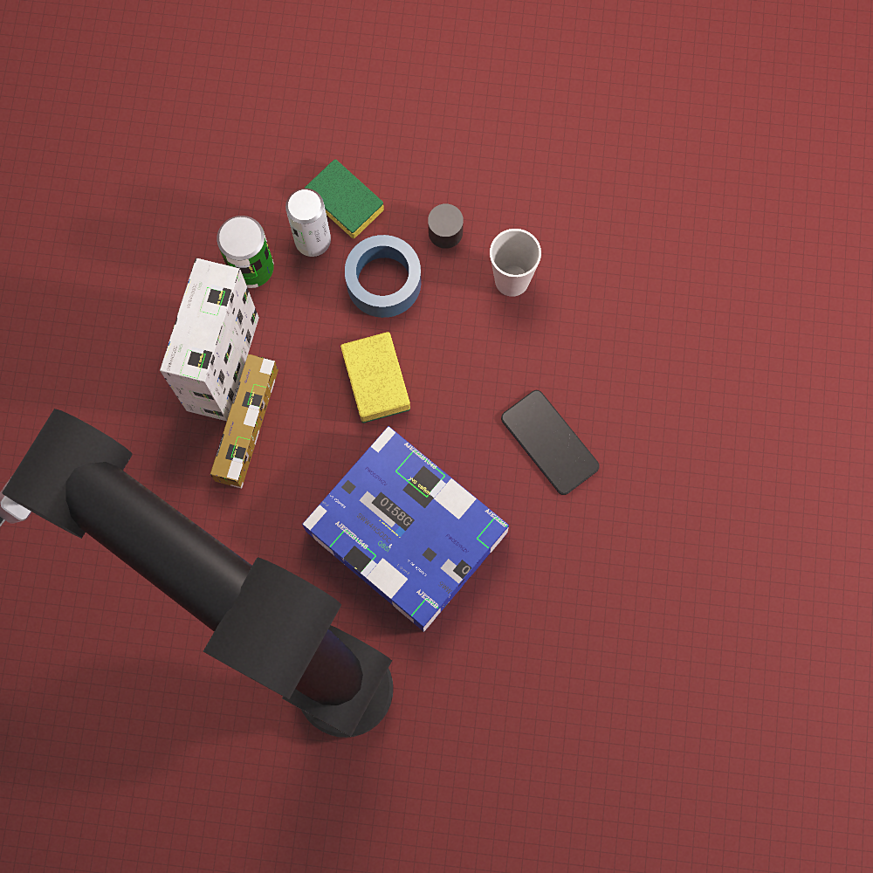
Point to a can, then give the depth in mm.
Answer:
(308, 222), 2028 mm

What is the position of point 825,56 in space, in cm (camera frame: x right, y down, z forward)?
(58.9, -57.6, 222.8)

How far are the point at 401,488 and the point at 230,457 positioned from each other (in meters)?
0.243

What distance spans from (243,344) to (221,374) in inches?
4.00

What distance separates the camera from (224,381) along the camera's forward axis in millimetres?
2015

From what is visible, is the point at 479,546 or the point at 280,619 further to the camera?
the point at 479,546

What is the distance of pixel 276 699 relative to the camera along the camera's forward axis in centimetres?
200.2

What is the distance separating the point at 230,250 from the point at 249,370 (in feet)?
0.557

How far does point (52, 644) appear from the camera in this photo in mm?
2022

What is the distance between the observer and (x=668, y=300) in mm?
2136

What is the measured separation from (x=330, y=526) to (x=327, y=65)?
725 millimetres

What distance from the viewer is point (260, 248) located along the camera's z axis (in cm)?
203.3

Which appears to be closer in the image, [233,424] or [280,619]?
[280,619]

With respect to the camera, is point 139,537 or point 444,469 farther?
point 444,469

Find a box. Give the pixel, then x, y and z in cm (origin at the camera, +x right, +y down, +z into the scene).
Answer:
[244, 421], at (-26.7, -2.1, 204.8)

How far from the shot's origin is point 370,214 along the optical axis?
2141 mm

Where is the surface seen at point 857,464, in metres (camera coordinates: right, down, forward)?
(0.594, 0.040, 2.075)

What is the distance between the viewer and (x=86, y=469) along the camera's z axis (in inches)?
61.57

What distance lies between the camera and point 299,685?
5.290 ft
